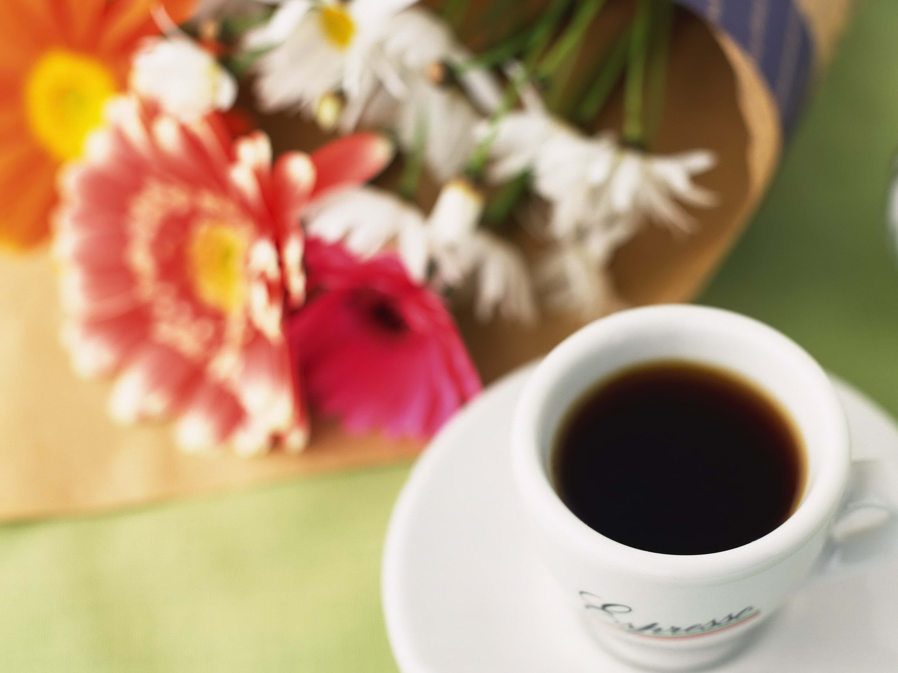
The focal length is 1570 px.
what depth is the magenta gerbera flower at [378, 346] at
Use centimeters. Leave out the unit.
39.0

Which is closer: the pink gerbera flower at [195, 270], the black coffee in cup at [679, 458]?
black coffee in cup

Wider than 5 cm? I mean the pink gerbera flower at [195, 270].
yes

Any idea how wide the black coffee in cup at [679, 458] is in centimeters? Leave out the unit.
5.2

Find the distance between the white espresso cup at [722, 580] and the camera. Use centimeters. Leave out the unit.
28.9

